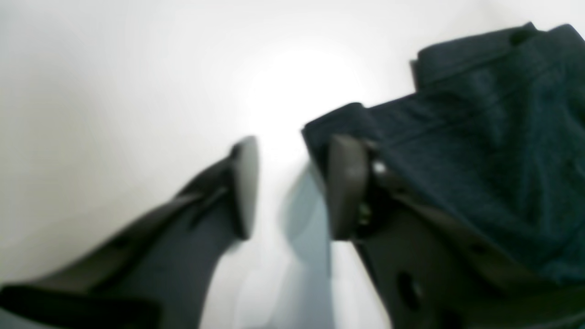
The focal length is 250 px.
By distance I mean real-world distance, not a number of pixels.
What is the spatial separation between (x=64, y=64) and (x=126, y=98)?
1.16 inches

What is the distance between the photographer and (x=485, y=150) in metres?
0.144

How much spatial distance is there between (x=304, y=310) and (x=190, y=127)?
0.098m

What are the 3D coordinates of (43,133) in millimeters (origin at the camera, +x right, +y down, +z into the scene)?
(-104, -14, 100)

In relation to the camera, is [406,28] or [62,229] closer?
[62,229]

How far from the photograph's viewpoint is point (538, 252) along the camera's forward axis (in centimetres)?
13.0

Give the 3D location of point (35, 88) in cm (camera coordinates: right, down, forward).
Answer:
(-11.0, -3.3, 10.2)

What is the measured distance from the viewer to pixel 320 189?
123 mm

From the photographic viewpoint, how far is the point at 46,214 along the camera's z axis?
96mm

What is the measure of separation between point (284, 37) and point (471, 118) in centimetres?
11.7

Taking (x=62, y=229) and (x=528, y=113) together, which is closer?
(x=62, y=229)

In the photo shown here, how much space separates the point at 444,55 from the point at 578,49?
0.110 metres

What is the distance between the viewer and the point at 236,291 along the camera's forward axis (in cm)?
10.7

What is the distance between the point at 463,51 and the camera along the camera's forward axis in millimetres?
153

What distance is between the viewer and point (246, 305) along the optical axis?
107mm

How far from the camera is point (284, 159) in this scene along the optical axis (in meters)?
0.121

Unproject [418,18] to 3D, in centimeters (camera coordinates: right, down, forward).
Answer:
(7.7, -9.5, 15.6)

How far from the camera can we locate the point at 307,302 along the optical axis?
11.2 centimetres

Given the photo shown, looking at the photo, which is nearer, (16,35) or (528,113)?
(16,35)

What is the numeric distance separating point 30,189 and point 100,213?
0.027m

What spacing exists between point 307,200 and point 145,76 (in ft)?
0.309
